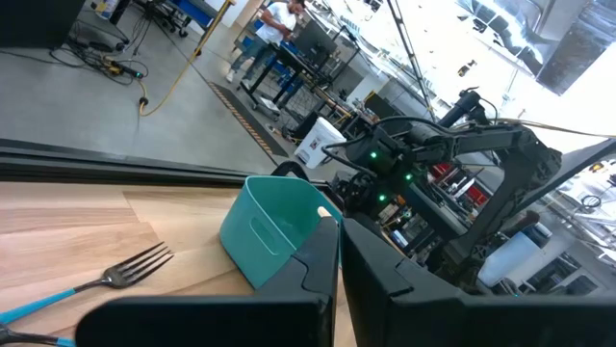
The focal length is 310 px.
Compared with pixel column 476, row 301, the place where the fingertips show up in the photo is higher.
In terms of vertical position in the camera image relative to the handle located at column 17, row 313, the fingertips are further up.
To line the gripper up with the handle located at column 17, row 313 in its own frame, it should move 186mm left and 85mm down.
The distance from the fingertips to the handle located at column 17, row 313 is 211mm.
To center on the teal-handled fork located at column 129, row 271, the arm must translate left.
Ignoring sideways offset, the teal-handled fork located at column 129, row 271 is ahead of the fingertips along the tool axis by 118mm.
